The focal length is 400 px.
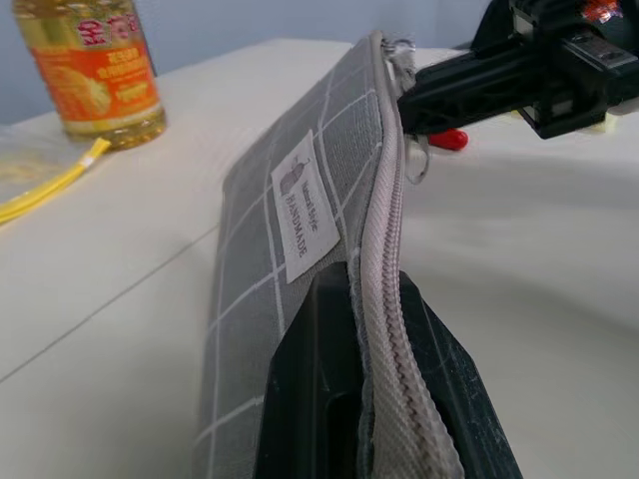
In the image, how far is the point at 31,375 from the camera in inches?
7.31

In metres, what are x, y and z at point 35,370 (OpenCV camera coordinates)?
(-0.137, 0.062, 0.188)

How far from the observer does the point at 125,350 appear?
0.195 meters

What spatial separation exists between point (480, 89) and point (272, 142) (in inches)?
3.90

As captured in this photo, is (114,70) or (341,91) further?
(114,70)

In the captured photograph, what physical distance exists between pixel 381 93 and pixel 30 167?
1.259 ft

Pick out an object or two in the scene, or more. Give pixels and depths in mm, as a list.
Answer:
- white label (303, 205): 136 mm

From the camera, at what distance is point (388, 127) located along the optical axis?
117 mm

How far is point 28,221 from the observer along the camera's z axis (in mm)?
304

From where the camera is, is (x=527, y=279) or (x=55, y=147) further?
(x=55, y=147)

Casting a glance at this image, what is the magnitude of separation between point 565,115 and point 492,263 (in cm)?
8.5

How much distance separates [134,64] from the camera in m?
0.384

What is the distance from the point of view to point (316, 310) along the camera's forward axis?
6.9 centimetres

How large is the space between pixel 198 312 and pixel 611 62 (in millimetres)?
209

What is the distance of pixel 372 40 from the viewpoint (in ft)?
0.545

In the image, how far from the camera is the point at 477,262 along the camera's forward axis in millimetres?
221

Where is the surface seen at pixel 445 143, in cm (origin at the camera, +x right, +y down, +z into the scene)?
(11.0, -8.7, 34.5)

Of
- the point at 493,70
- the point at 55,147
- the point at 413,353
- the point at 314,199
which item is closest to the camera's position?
the point at 413,353
